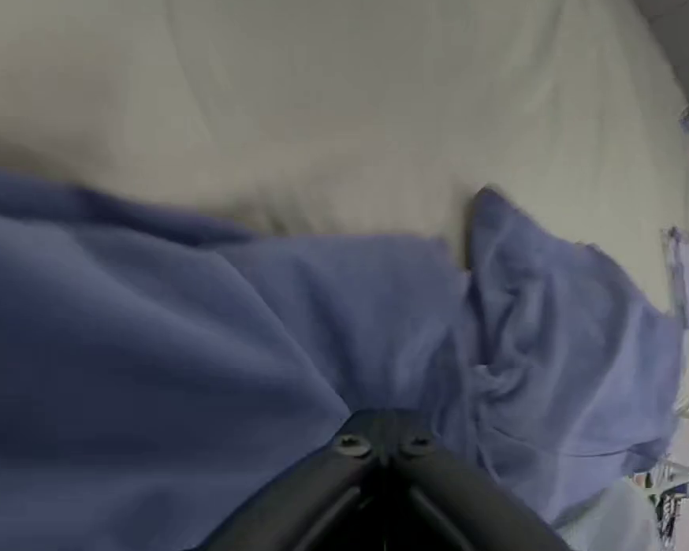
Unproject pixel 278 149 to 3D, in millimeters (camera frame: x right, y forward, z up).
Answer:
(-33, 216, 62)

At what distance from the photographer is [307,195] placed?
0.22 meters

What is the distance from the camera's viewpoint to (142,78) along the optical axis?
175 millimetres

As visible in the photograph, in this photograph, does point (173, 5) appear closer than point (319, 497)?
No

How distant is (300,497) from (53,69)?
0.596 ft

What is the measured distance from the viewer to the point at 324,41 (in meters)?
0.25

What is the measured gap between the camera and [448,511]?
0.07m

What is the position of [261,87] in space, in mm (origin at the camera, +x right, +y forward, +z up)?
(-45, 215, 96)

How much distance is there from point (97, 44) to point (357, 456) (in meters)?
0.19

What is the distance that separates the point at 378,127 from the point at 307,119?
0.177ft

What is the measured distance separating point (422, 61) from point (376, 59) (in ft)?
0.19

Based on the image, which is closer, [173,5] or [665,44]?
[173,5]

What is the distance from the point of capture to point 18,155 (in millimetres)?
138

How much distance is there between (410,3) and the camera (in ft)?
1.07

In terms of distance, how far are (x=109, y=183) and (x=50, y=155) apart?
27 millimetres

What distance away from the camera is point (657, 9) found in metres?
0.81

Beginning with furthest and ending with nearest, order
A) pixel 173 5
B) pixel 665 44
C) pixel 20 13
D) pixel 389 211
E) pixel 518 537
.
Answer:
pixel 665 44 > pixel 389 211 > pixel 173 5 > pixel 20 13 > pixel 518 537

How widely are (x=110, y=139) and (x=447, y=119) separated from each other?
240 millimetres

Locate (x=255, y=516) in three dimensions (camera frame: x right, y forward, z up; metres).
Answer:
(-0.016, 0.070, -0.042)

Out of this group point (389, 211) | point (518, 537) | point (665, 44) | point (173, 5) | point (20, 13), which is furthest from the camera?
point (665, 44)

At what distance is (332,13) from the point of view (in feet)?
0.86

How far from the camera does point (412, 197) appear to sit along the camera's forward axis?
0.28 m

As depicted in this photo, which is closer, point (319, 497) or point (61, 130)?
point (319, 497)
